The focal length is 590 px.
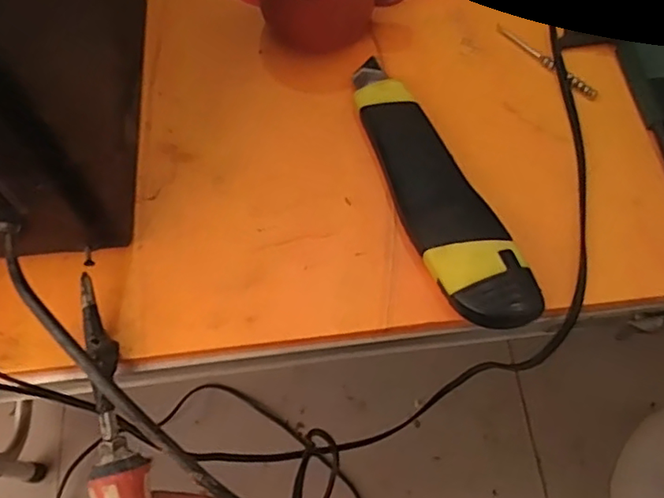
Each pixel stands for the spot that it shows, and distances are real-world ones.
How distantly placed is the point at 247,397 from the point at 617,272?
23.59 inches

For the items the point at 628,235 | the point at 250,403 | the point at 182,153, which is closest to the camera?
the point at 628,235

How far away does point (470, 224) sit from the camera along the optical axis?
0.865ft

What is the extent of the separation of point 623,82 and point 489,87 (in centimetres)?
7.0

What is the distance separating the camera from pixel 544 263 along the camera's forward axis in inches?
10.87

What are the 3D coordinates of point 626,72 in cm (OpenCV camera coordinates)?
(15.7, -9.4, 31.3)

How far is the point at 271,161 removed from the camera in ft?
1.005

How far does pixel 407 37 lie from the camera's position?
0.339 m

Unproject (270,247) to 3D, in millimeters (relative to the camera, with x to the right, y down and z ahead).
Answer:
(-29, -1, 283)

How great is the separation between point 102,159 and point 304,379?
586 millimetres

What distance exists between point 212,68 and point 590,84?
0.685ft

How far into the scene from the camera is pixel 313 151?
1.006ft

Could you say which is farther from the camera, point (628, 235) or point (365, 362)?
point (365, 362)

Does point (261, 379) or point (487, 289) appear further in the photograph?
point (261, 379)

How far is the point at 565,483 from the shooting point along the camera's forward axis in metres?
0.809

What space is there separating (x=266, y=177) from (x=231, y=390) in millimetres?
549

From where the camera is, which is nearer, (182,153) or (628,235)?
(628,235)

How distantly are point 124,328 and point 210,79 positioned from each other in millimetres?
149

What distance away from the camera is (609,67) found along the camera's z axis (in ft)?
1.043

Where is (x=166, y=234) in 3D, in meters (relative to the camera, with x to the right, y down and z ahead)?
(-0.081, -0.007, 0.287)

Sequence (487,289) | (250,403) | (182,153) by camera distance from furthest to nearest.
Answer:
(250,403)
(182,153)
(487,289)

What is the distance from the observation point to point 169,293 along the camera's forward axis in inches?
10.74

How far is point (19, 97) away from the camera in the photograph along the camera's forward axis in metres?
0.191
